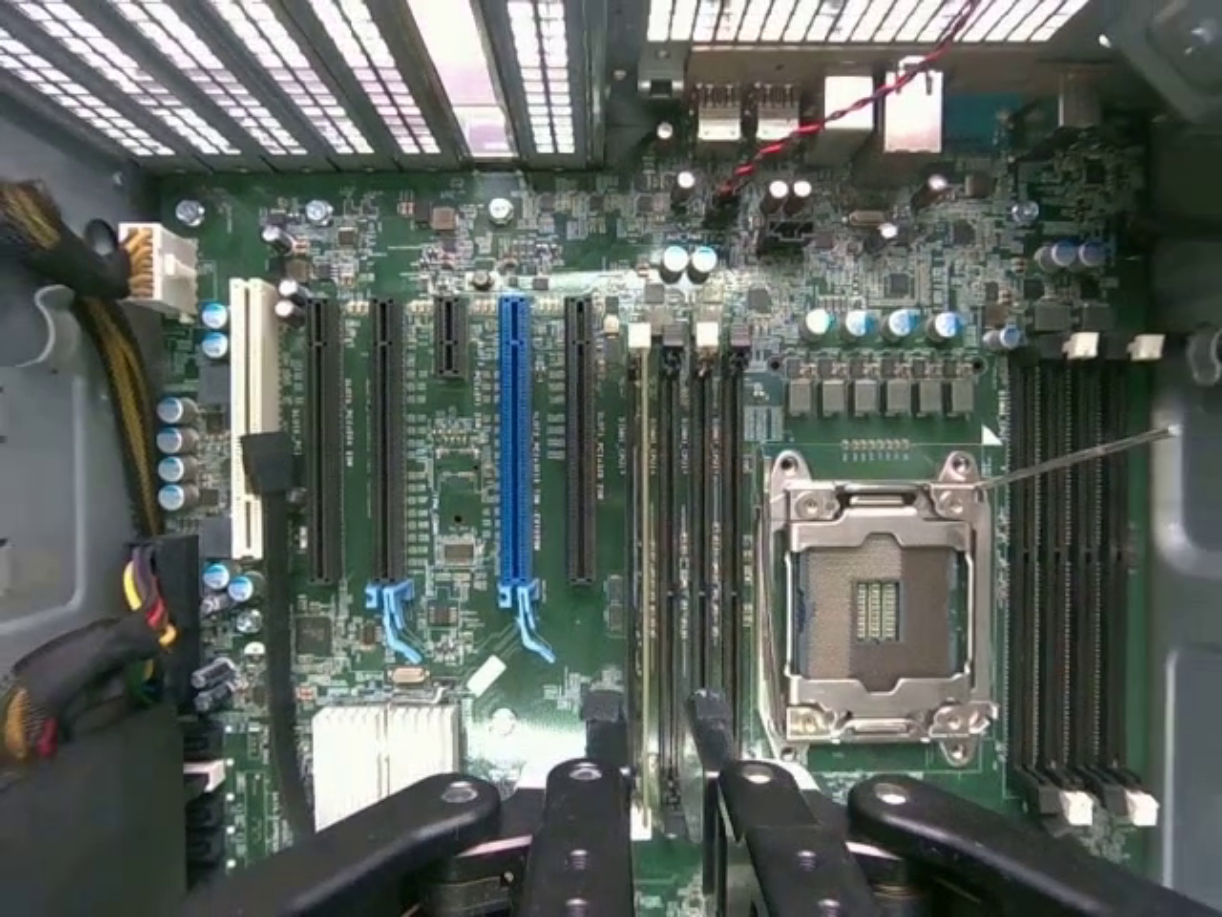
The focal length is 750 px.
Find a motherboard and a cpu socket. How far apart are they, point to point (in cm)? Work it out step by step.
Motherboard: pixel (646, 434), depth ≈ 24.0 cm
Cpu socket: pixel (875, 568), depth ≈ 24.2 cm
Difference in the image plane ≈ 8.6 cm
Depth difference = 24.2 - 24.0 = 0.2 cm
Total distance = √(difference in the image plane² + depth difference²) = √(8.6² + 0.2²) = 8.6 cm
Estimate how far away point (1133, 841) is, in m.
0.247
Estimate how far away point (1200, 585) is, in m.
0.230
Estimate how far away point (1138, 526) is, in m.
0.246
